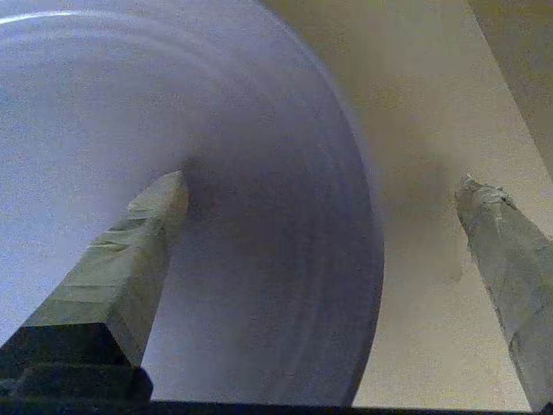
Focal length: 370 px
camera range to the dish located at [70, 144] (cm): 17.9
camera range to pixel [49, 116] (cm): 18.0
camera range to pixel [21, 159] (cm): 17.5
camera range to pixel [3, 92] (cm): 17.8
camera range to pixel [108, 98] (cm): 18.2
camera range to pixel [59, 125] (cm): 18.0
